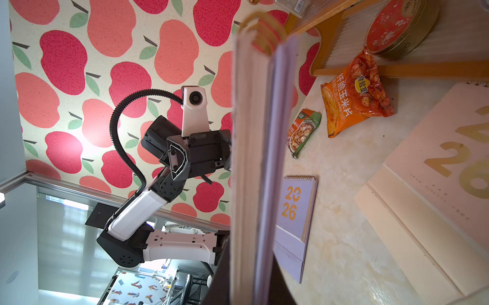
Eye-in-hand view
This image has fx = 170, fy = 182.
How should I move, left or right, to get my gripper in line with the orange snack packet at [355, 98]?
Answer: right
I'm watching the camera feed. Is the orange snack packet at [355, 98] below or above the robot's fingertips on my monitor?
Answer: above
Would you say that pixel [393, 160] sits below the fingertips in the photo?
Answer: no
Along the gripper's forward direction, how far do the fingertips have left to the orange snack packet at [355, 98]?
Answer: about 0.263 meters
